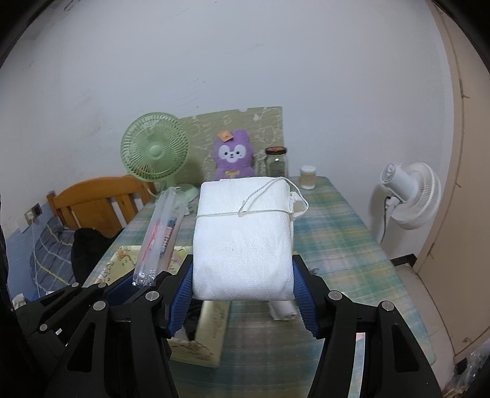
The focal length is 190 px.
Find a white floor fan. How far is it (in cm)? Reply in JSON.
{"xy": [400, 180], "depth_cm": 51.8}
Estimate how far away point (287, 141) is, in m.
0.675
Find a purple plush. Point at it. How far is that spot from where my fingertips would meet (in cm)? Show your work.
Where the fingertips would meet: at (245, 263), depth ~ 12.9 cm
Purple plush: at (233, 154), depth ~ 62.7 cm
Ahead = object depth - fingertip depth = 62.7 - 12.9 = 49.8 cm
Right of the fingertips ~ -3.4 cm
Down from the fingertips ~ -23.1 cm
Distance = sqrt(ahead**2 + right**2 + down**2) = sqrt(49.8**2 + (-3.4)**2 + (-23.1)**2) = 55.0 cm
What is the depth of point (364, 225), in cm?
42.8
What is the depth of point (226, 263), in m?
0.109
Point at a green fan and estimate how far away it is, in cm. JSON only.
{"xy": [155, 143], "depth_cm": 48.3}
